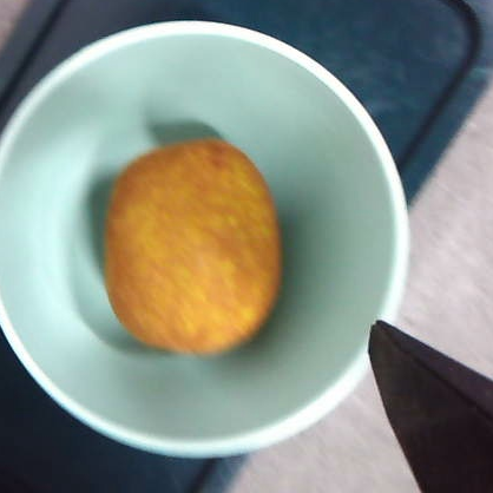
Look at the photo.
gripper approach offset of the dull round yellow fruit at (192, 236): 4.8cm.
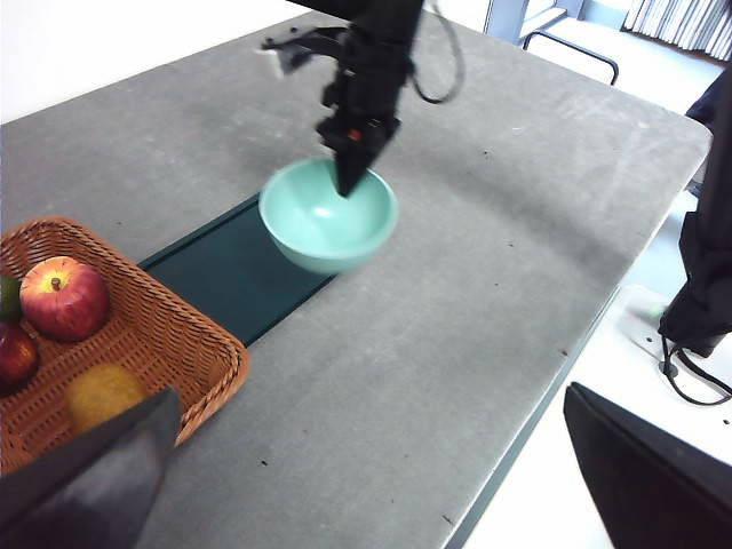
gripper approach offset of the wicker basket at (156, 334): 33.5cm.
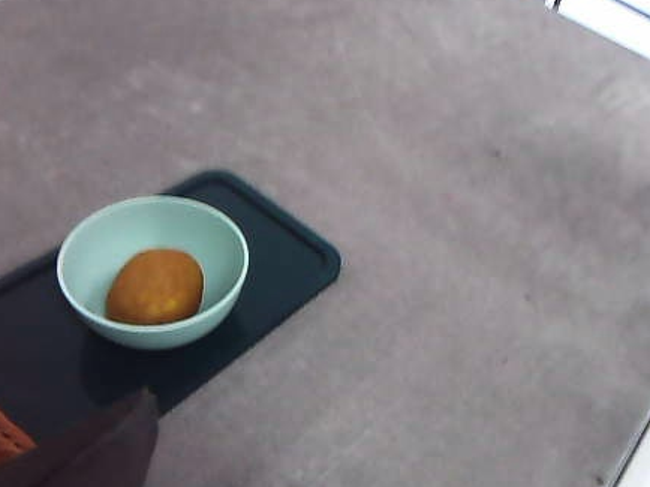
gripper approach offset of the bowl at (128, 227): 36.9cm.
